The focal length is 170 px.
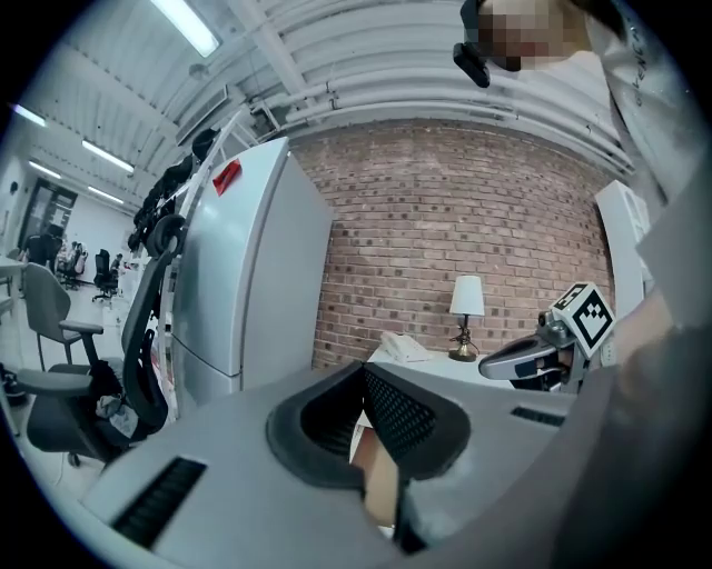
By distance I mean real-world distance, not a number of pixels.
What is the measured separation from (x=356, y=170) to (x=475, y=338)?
51.62 inches

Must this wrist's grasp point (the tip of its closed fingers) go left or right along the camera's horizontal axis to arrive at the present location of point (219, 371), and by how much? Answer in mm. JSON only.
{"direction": "left", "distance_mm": 427}

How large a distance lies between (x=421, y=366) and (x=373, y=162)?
1.284 m

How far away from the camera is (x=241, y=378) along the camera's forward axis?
0.423 meters

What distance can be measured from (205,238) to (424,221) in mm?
1066

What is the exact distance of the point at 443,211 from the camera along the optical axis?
88.6 cm

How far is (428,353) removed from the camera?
2.067 feet

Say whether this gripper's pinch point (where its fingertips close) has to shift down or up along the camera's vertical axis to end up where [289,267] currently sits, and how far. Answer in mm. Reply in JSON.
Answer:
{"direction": "up", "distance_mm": 110}

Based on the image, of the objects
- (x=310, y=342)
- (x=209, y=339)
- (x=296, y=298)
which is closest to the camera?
(x=209, y=339)

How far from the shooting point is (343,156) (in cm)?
114.5

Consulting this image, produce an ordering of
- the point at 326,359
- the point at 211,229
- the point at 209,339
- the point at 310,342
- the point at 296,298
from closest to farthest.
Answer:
the point at 209,339 → the point at 211,229 → the point at 296,298 → the point at 310,342 → the point at 326,359

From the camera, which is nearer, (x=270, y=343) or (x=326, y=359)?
(x=270, y=343)

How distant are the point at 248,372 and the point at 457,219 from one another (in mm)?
1216

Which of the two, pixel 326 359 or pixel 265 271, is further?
pixel 326 359

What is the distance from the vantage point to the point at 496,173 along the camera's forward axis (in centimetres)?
82.3

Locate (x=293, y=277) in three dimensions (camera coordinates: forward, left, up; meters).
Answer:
(0.672, 0.270, 0.017)

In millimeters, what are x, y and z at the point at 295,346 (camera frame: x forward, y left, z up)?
(716, 287, -299)

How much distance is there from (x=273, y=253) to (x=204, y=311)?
0.310 m

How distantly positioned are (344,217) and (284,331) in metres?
0.773

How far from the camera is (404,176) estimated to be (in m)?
0.984

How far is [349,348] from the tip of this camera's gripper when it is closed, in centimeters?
85.8

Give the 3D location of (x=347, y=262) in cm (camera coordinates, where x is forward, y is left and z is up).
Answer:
(98.7, 6.0, 11.0)

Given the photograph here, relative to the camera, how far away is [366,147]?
3.627ft

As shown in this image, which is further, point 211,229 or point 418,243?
point 418,243

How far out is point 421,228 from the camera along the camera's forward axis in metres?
0.906

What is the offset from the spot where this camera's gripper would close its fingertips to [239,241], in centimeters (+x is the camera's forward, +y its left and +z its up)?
(32.7, 36.3, 17.3)

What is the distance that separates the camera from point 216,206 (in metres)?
0.511
